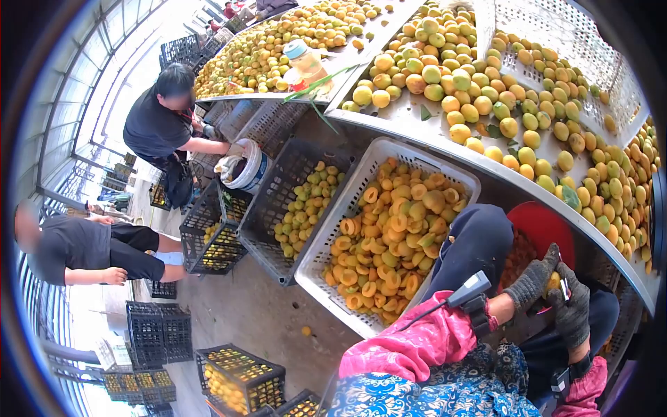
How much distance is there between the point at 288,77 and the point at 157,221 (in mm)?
3225

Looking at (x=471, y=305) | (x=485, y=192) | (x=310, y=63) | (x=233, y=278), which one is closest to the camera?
(x=471, y=305)

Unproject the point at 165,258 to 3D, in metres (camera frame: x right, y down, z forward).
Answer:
(-1.508, 0.313, 1.356)

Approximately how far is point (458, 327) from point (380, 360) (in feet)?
0.379

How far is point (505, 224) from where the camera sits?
0.246 metres

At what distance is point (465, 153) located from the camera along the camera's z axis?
34.7 cm

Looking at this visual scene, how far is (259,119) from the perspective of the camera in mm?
1026

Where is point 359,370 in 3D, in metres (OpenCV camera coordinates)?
(0.023, 0.195, 0.232)

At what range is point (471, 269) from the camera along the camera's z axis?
0.905 ft

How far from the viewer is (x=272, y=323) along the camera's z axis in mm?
955

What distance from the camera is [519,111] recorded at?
34.1 cm

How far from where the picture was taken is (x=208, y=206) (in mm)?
1240

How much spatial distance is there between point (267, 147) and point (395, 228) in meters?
0.977

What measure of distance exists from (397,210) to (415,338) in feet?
1.293

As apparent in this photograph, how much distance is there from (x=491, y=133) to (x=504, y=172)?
0.434 ft

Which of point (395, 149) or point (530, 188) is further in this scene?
point (395, 149)

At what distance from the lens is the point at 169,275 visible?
1029 mm

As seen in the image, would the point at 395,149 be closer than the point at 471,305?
No

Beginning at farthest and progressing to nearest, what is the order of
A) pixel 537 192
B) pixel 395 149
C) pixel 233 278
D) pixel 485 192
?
pixel 233 278
pixel 485 192
pixel 395 149
pixel 537 192

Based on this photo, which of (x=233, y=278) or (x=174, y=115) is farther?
(x=233, y=278)

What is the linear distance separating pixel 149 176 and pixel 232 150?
169.6 cm

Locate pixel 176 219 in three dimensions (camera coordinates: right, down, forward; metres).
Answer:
(-1.890, -0.024, 1.920)

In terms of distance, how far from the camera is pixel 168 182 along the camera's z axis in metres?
0.938
